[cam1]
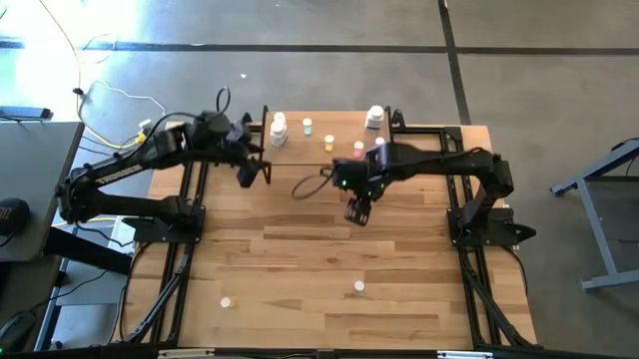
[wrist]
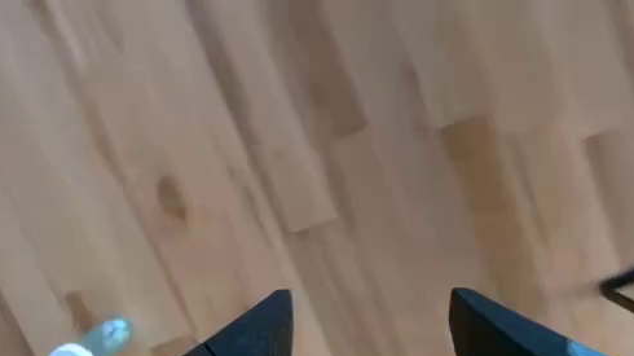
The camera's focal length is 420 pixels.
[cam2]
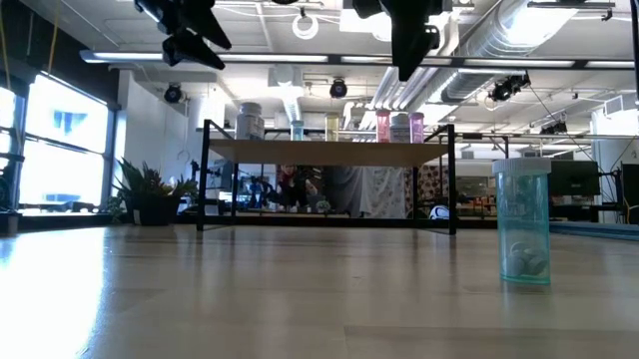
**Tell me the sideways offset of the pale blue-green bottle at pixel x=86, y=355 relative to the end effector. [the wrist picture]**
The horizontal offset in the image from the tool tip to the pale blue-green bottle at pixel x=86, y=355 is 0.173m left.

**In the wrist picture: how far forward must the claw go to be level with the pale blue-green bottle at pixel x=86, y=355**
Along the tool axis, the pale blue-green bottle at pixel x=86, y=355 sits beyond the tool tip by 0.127m.

